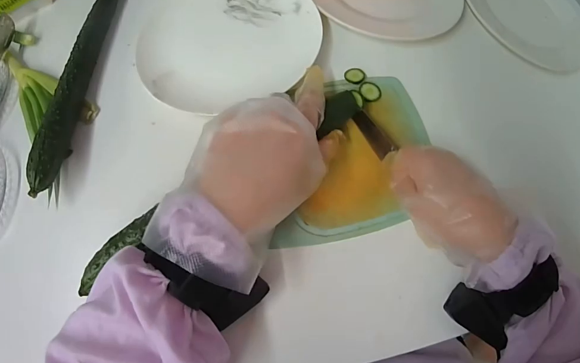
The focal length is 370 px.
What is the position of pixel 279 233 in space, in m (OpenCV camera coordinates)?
(-0.009, 0.045, 0.313)

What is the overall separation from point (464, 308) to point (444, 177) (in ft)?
0.337

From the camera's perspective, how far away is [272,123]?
271 mm

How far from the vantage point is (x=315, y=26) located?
36.0 centimetres

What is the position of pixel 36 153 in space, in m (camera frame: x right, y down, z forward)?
(-0.249, -0.030, 0.301)

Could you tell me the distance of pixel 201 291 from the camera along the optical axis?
23.7 centimetres

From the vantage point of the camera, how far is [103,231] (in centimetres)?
33.5

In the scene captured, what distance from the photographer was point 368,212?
0.313 metres

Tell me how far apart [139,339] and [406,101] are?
0.316m

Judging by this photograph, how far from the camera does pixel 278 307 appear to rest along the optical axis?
0.295 metres

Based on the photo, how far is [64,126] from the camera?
0.325m

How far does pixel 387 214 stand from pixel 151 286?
0.662 ft

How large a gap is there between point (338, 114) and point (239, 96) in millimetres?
101

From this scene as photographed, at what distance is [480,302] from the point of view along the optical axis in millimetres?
245

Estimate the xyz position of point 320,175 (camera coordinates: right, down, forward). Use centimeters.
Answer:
(2.3, -0.5, 28.1)

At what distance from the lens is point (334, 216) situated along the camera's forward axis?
31.5 cm

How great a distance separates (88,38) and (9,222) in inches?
9.52

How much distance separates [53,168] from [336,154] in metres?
0.273
